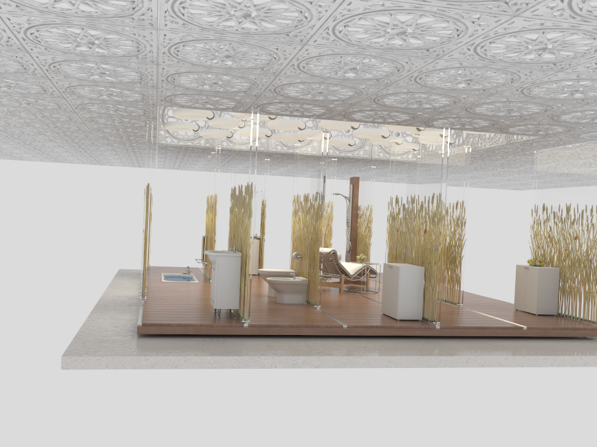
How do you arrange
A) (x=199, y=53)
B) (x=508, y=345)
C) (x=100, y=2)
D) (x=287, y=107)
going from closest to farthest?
(x=100, y=2), (x=199, y=53), (x=508, y=345), (x=287, y=107)

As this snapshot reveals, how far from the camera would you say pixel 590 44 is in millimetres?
4978

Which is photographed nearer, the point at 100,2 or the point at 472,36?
the point at 100,2

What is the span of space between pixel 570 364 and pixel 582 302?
1.96 meters

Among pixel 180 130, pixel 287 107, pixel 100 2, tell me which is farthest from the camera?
pixel 180 130

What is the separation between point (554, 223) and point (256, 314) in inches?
194

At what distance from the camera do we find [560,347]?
7707 mm

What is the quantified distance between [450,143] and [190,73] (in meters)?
7.45

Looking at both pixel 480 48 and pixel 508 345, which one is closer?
pixel 480 48

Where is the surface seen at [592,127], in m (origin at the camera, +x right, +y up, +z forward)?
(4.18, 1.37, 8.81)

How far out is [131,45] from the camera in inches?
216

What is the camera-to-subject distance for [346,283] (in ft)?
38.3

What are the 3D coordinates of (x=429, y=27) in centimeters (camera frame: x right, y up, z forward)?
(100, 150, 473)

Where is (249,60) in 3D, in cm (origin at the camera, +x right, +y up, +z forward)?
(-47, 157, 586)

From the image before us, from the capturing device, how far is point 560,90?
6623 mm

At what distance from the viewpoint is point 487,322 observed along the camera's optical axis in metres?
8.42

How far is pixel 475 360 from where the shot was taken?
274 inches

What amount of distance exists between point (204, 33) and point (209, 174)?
26.0ft

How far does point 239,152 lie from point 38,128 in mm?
5154

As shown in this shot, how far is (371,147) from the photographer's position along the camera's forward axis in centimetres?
1438

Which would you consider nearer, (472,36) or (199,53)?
(472,36)

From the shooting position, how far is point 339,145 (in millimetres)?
13818

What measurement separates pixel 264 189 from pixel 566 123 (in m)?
6.65
